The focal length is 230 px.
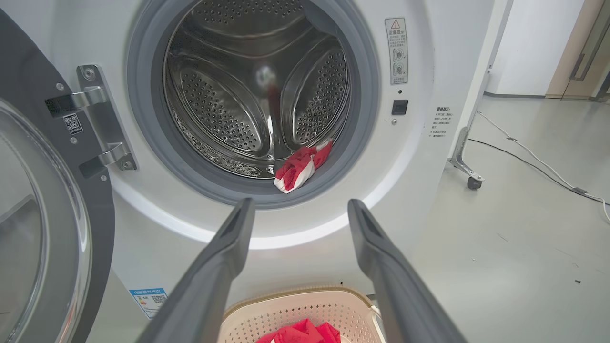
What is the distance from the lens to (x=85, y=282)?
17.5 cm

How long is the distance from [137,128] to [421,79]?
0.365m

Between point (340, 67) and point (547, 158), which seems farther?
point (547, 158)

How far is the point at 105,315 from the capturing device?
47.5 centimetres

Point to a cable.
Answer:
(529,163)

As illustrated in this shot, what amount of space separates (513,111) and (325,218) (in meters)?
2.353

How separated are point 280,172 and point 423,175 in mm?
224

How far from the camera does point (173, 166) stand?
1.029 feet

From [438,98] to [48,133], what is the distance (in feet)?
1.390

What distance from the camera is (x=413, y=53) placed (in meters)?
0.280

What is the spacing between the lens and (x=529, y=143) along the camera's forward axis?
1.348 meters

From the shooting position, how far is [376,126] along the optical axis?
12.84 inches

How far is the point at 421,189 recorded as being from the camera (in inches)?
14.61

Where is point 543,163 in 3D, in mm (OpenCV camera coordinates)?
(1216, -36, 1122)

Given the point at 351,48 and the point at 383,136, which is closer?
the point at 351,48

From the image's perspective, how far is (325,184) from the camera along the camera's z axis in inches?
14.13

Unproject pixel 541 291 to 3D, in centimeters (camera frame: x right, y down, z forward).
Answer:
(59.6, 30.5, 54.8)

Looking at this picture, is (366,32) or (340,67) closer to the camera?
(366,32)
